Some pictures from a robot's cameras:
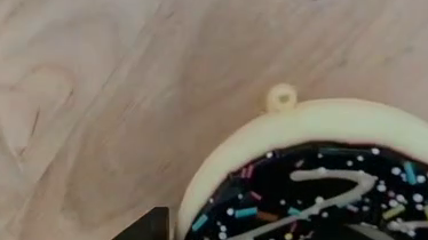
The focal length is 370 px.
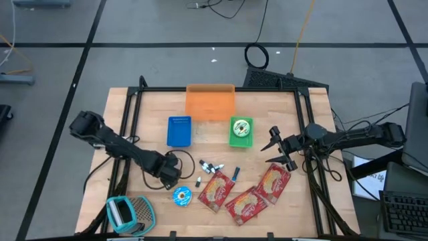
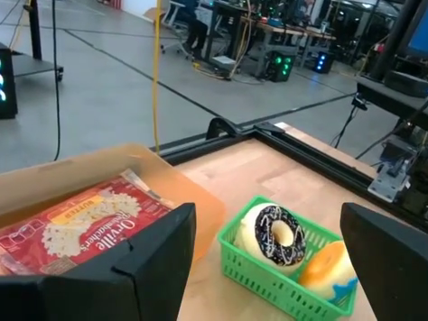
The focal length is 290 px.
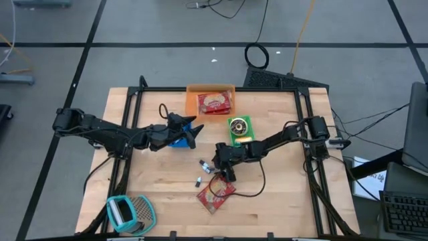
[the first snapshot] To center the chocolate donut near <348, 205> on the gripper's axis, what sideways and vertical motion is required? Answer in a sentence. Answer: Move 24 mm right and 17 mm up to align with the chocolate donut near <348, 205>.
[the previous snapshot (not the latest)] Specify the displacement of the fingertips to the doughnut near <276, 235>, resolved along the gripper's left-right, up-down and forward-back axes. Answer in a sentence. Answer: It's 29 mm right, 132 mm down and 180 mm forward.
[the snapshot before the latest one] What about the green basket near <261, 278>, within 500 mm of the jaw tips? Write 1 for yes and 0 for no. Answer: 1
